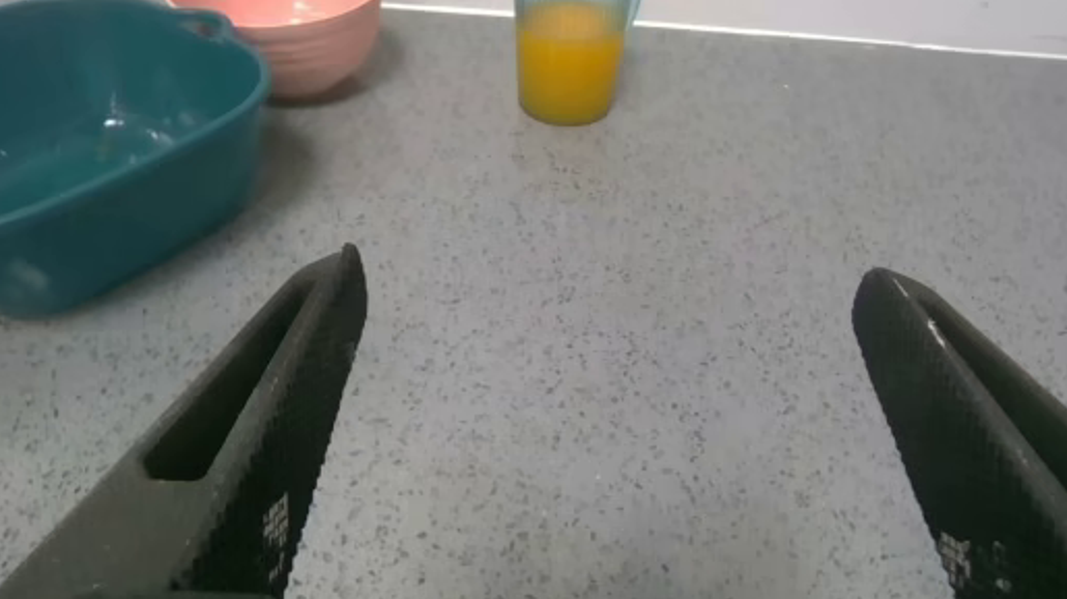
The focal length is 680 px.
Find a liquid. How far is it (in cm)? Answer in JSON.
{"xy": [568, 32], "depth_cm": 44.2}
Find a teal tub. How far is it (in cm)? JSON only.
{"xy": [81, 98], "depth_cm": 43.9}
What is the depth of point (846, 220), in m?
0.437
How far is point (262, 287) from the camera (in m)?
0.366
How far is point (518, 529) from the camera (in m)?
0.277
